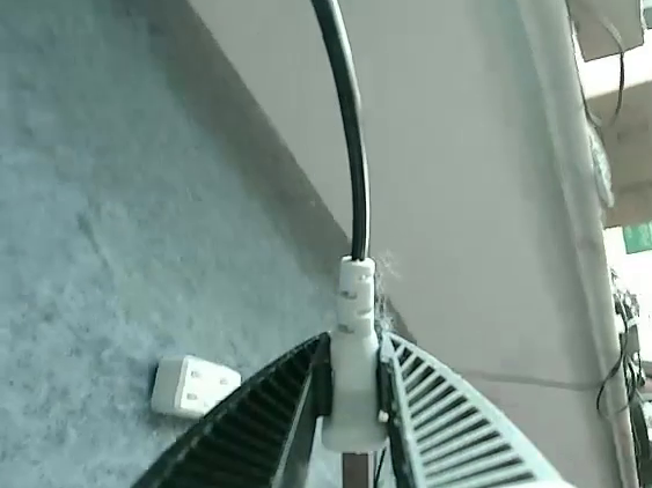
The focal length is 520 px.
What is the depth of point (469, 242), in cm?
59.8
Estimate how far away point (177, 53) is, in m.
0.38
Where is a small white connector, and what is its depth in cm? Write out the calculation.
Position in the image: (191, 384)
Opposite edges: (190, 418), (202, 360)
Apparent size = √((202 − 190)² + (418 − 360)²) = 59 px
True size ≈ 3.1 cm
Depth = focal length × true size ÷ apparent size = 520 × 3.1 ÷ 59 = 27.3 cm
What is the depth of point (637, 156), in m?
0.57
